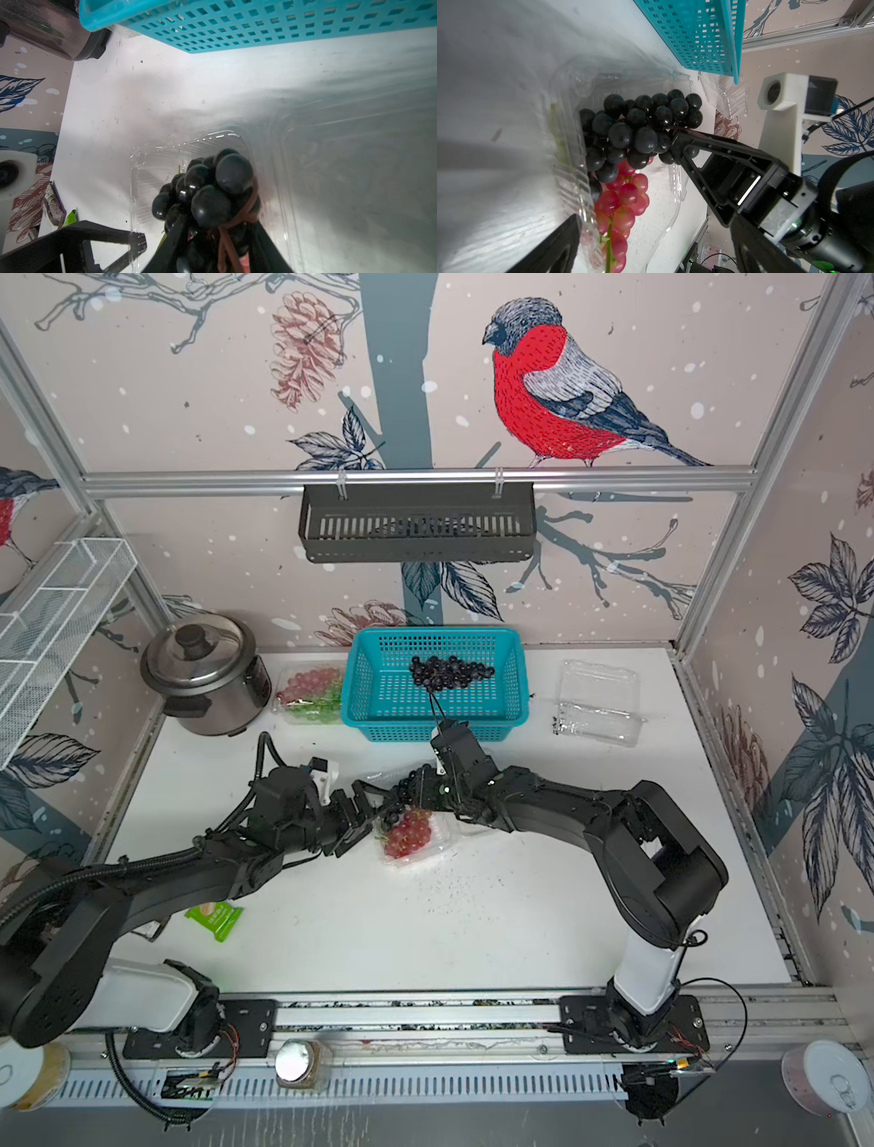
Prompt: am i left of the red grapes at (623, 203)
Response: nope

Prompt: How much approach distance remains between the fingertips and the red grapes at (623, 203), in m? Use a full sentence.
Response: The fingertips would draw level with the red grapes at (623, 203) after a forward move of 0.040 m.

